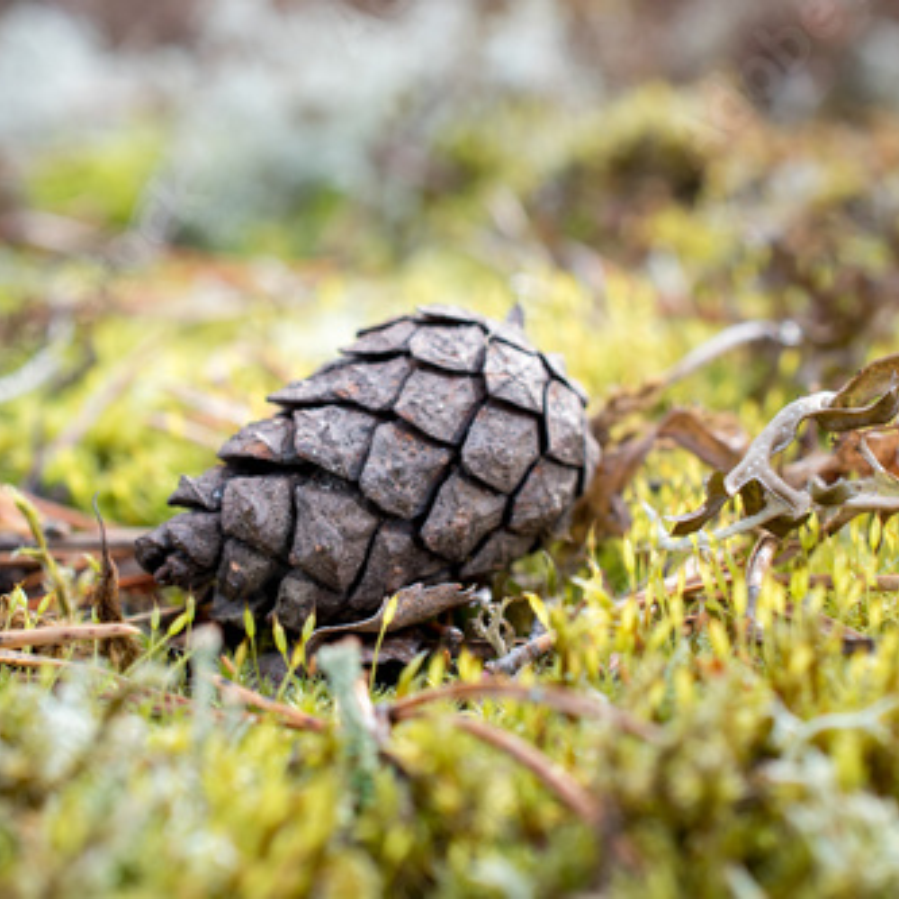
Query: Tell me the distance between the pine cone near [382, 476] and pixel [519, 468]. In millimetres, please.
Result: From the pine cone near [382, 476] to pixel [519, 468] it is 13 millimetres.
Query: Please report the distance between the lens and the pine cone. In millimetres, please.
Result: From the viewpoint of this photo, the pine cone is 103 millimetres away.
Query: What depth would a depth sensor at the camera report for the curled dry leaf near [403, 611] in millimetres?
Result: The picture puts the curled dry leaf near [403, 611] at a depth of 100 millimetres.
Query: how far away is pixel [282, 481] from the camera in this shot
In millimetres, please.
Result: Relative to the camera, pixel [282, 481] sits at a depth of 105 millimetres.
